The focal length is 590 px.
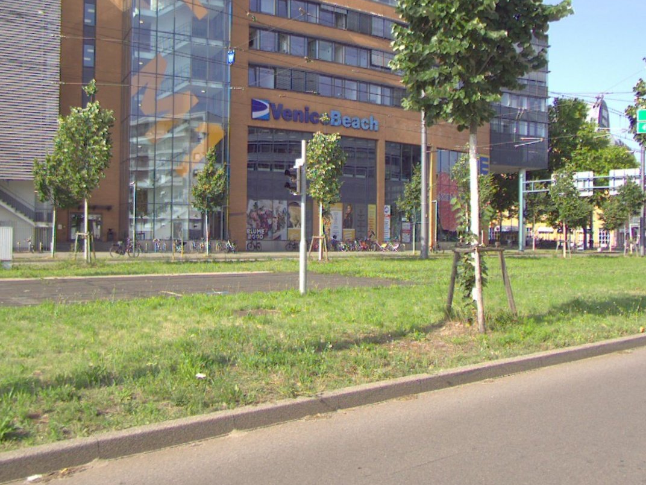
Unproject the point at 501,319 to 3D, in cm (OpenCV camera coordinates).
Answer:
(236, 99, 847)

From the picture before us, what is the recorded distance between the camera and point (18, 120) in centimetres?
3609

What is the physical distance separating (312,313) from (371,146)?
1988 inches

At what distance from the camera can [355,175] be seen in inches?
2284

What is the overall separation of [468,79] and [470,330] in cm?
305

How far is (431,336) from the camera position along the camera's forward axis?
7.88 metres

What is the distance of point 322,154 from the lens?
27.9m

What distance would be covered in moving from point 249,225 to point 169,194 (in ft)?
31.0

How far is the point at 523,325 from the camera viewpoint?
8.24 metres

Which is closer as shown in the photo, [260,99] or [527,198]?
[260,99]

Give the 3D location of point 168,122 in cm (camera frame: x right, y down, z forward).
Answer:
(-1174, -878, 4362)

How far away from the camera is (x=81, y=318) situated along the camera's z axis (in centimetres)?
858

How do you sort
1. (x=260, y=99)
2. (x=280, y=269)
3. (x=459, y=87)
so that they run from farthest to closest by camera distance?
(x=260, y=99), (x=280, y=269), (x=459, y=87)

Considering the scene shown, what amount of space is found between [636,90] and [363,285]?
9.32 metres

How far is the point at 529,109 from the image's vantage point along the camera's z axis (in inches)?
3134

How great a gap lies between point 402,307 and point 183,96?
37605 mm

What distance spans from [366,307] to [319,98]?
46.4 metres

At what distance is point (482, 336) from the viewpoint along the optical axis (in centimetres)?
760

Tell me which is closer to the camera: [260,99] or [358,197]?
[260,99]

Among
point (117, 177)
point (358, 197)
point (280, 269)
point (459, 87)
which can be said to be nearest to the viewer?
point (459, 87)

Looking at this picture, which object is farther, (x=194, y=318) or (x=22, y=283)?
(x=22, y=283)

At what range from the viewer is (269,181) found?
5254 cm

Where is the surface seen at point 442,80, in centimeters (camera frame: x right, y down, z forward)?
(153, -204, 801)
